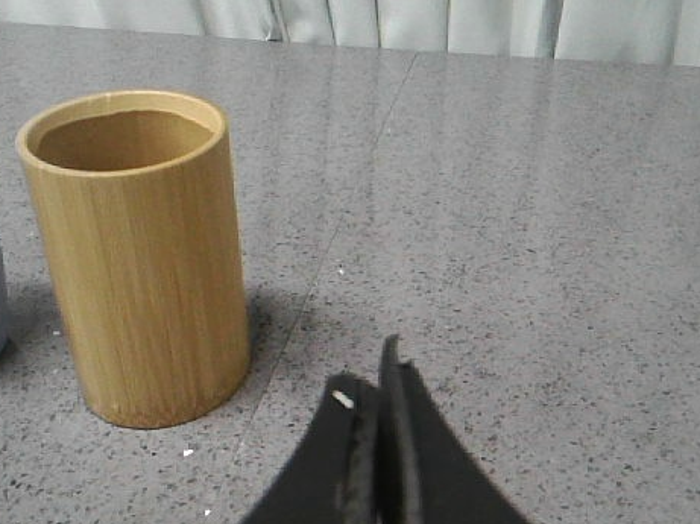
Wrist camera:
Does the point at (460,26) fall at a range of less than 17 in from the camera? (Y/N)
N.
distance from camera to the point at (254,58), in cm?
Depth: 75.3 cm.
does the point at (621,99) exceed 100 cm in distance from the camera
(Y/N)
N.
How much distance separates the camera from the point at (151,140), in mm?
It's roughly 345 mm from the lens.
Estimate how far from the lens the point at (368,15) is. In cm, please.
76.3 cm or so.
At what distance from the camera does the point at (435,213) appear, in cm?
49.7 cm.
